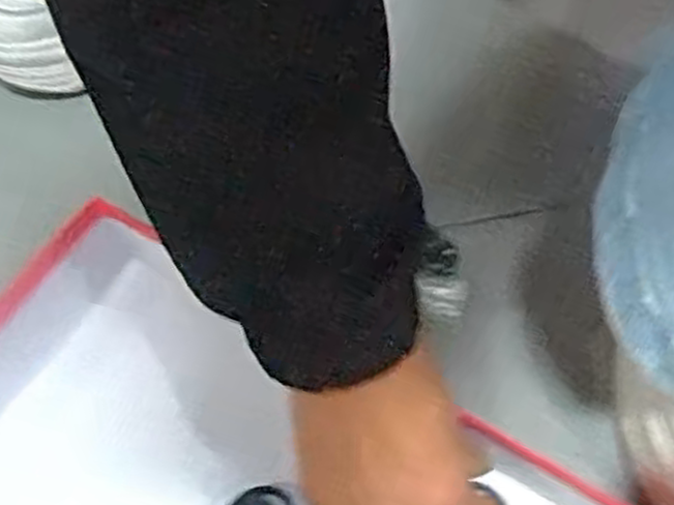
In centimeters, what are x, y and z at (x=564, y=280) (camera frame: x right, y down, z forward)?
(12.6, 1.6, 43.9)

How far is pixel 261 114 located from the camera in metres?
0.278

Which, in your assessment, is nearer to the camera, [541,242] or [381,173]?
[381,173]

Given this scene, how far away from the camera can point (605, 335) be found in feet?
1.374

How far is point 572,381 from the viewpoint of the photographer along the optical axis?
414 millimetres

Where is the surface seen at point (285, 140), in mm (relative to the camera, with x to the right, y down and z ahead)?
(-17, -38, 281)

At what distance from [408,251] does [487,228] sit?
163mm

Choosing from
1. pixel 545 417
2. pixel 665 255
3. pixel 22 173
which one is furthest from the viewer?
pixel 22 173

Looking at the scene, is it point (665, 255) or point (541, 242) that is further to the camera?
point (541, 242)

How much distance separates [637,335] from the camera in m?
0.283

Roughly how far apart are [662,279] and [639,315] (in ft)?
0.056

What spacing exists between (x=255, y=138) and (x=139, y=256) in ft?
0.604

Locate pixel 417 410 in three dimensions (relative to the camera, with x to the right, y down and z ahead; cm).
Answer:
(3.1, 6.1, 30.5)

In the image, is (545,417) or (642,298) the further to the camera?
(545,417)

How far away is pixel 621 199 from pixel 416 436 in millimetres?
119

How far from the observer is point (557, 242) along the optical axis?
44.7cm

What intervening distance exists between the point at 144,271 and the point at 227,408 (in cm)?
8.9

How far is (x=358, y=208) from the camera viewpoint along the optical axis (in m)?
0.290

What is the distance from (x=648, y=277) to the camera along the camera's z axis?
10.84 inches

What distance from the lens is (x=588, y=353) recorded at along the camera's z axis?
1.372 ft

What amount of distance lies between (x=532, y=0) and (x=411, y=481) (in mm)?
380

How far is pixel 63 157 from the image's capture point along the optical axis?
0.507m

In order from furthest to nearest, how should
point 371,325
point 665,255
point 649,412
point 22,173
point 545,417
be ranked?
point 22,173 → point 545,417 → point 649,412 → point 371,325 → point 665,255
